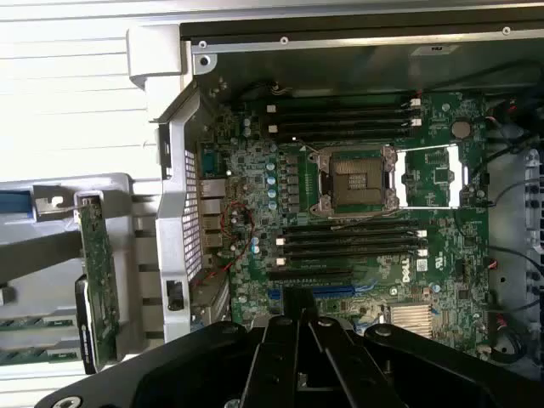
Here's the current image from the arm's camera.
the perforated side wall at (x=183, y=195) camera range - 22.0 centimetres.
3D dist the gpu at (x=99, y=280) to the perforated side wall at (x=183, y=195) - 16.2 centimetres.
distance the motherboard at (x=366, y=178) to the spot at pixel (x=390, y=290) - 12.4 centimetres.
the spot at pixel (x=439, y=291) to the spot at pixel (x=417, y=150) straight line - 15.5 centimetres.
